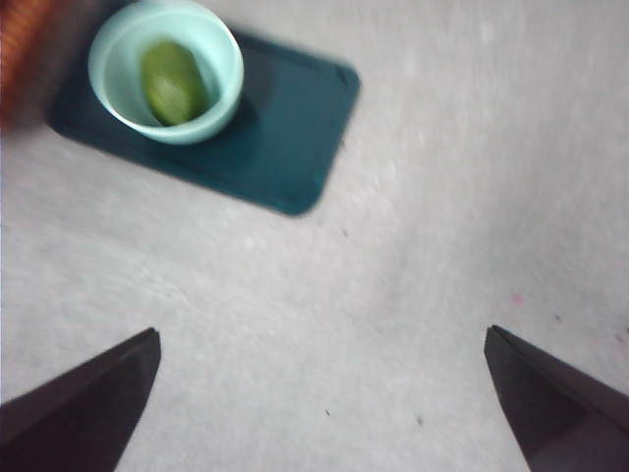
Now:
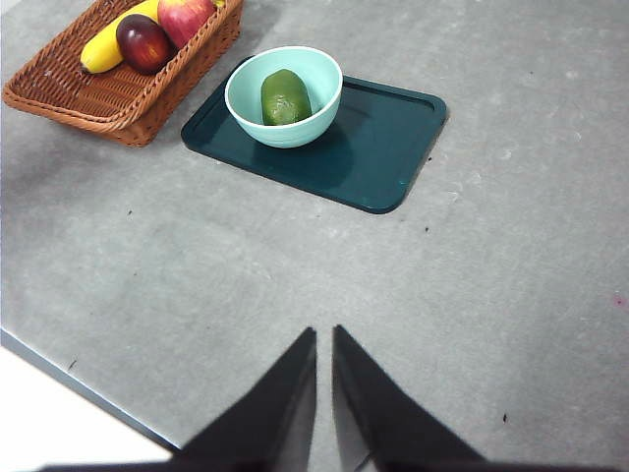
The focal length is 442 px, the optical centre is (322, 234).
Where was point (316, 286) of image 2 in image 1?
[238, 306]
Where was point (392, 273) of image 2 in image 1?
[313, 285]
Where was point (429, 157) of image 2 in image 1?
[344, 144]
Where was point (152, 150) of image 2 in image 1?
[12, 139]
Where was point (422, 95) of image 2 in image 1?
[333, 64]
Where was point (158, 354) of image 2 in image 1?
hidden
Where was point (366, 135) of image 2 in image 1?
[274, 117]
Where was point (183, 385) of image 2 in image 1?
hidden
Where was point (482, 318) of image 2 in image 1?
[398, 325]
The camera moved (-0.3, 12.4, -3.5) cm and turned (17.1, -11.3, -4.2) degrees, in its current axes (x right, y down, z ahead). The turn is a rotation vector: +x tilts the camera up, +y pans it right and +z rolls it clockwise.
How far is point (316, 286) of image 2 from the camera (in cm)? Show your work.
Same point in image 1: (238, 306)
Lens distortion: small
With the camera's turn undone = (238, 306) rotated by (-17.1, 11.3, 4.2) degrees = (312, 446)
Disparity in y = 446 - 286 = 160 px
Pixels from centre = 446 - 234 = 212 px
Depth = (focal length * move down - pixels from centre * move ahead) / disparity = (442 * 12.4 - 212 * (-3.5)) / 160 = (5480.8 - (-742)) / 160 = 6222.8 / 160 = 38.9 cm
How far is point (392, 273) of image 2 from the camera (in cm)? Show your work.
Same point in image 1: (313, 285)
Lens distortion: small
With the camera's turn undone = (313, 285) rotated by (-17.1, 11.3, 4.2) degrees = (395, 433)
Disparity in y = 433 - 273 = 160 px
Pixels from centre = 433 - 234 = 199 px
Depth = (focal length * move down - pixels from centre * move ahead) / disparity = (442 * 12.4 - 199 * (-3.5)) / 160 = (5480.8 - (-696.5)) / 160 = 6177.3 / 160 = 38.6 cm
